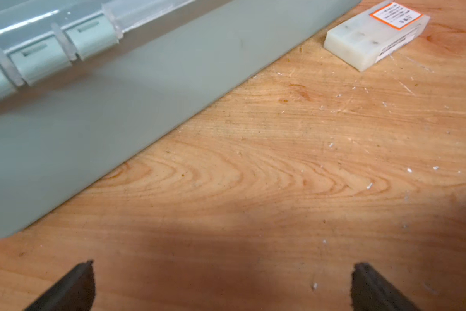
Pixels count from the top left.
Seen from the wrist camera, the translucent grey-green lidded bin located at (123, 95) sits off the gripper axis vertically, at 4.1 centimetres up.
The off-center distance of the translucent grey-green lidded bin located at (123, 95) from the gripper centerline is 4.9 centimetres to the left.
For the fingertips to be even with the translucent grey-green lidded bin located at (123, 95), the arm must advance 6.7 centimetres.
